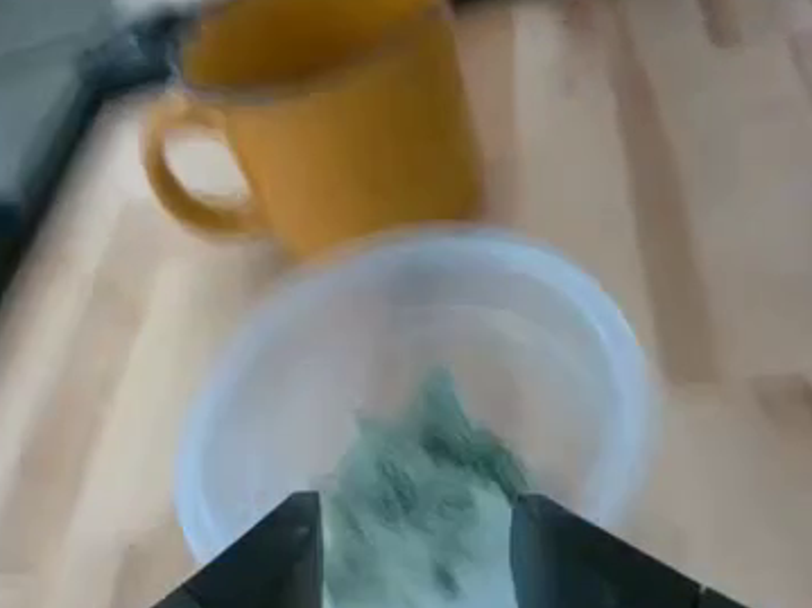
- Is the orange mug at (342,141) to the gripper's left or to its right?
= left
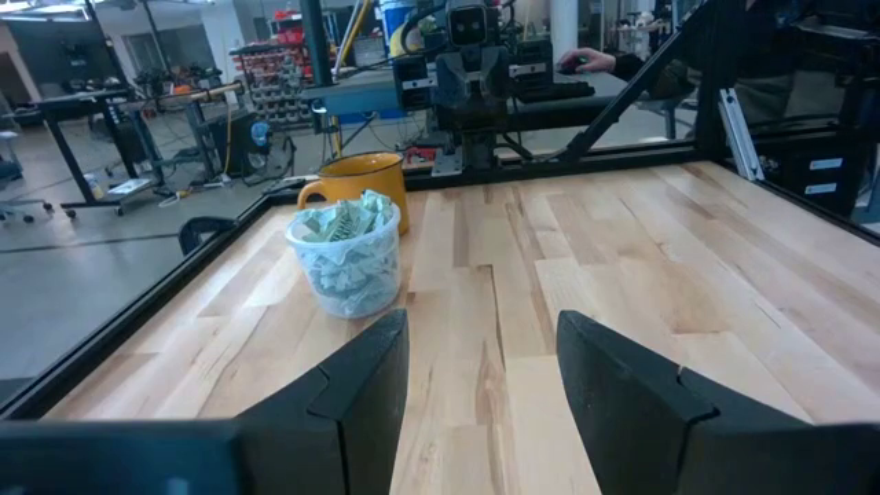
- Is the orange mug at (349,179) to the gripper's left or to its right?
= left
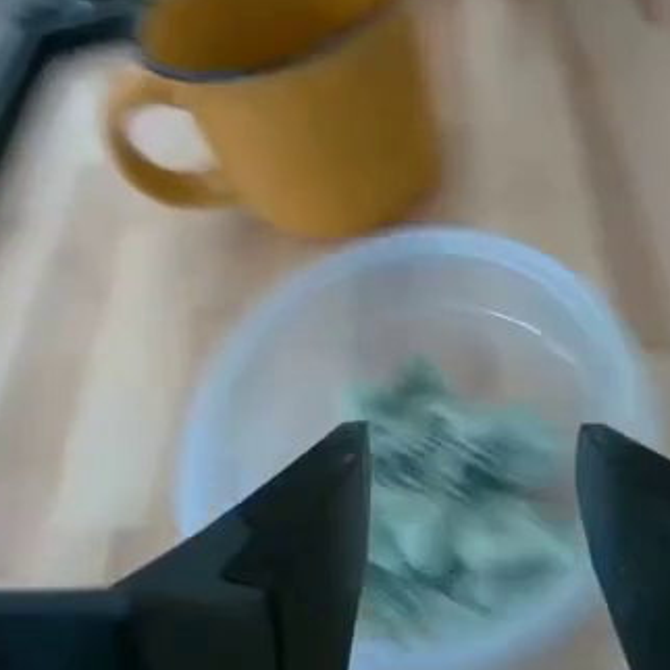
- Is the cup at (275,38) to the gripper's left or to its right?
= left
